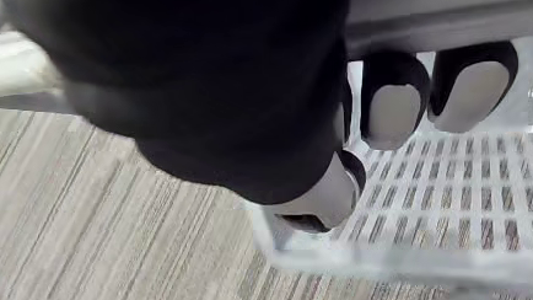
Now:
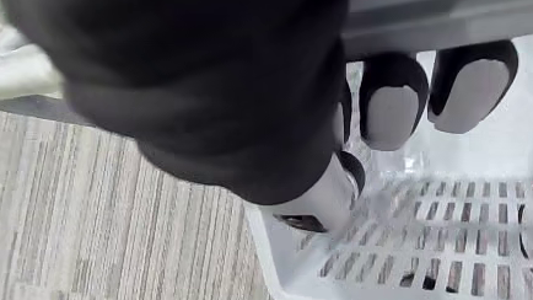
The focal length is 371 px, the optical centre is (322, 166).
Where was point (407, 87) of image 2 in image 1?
on the gripper
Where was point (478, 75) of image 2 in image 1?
on the gripper
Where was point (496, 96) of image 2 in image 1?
on the gripper
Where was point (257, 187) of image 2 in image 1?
on the gripper
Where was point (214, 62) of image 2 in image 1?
on the gripper
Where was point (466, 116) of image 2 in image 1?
on the gripper
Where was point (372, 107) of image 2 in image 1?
on the gripper
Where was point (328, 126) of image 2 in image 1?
on the gripper
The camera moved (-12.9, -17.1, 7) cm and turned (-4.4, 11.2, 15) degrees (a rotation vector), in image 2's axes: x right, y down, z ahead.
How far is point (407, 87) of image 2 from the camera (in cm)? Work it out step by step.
In image 1: it moves with the camera, so can't triangulate
Depth ≈ 8.8 cm
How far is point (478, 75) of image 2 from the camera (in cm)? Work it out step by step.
In image 1: it moves with the camera, so can't triangulate
Depth ≈ 9.0 cm
